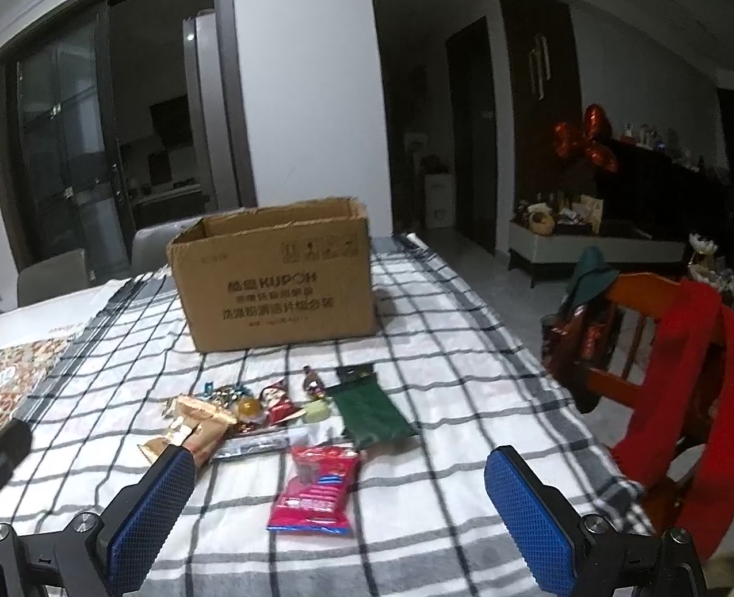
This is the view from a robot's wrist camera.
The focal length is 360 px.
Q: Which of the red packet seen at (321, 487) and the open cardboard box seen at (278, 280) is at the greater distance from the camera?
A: the open cardboard box
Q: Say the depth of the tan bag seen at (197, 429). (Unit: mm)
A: 255 mm
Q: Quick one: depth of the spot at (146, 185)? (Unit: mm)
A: 3330 mm
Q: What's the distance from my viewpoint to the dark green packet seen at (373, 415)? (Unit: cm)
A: 28.5 cm
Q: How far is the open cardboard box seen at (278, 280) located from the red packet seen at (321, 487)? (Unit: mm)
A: 238 mm
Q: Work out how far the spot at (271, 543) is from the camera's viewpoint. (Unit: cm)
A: 19.3 cm
